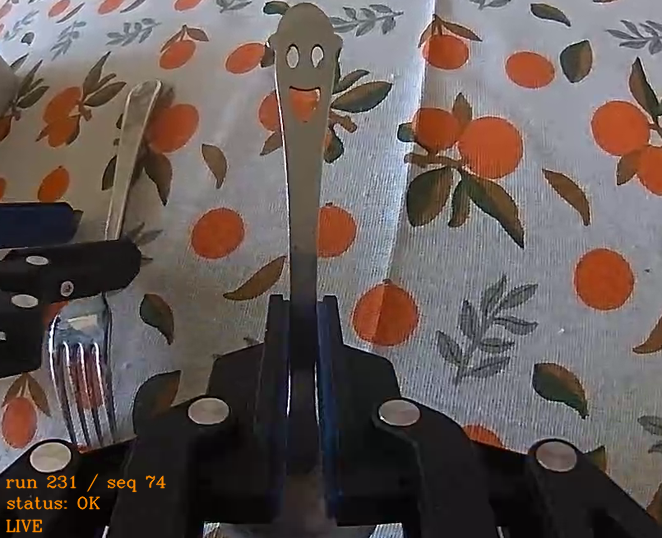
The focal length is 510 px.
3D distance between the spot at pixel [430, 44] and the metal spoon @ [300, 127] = 0.11 meters
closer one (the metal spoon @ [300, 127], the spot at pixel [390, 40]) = the metal spoon @ [300, 127]
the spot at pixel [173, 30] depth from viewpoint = 0.25 meters
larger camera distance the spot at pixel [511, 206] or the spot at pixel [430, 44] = the spot at pixel [430, 44]
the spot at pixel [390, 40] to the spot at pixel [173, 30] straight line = 0.12 meters
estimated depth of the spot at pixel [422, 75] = 0.20 meters
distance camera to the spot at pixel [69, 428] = 0.16 meters
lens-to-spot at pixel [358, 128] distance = 0.19 meters
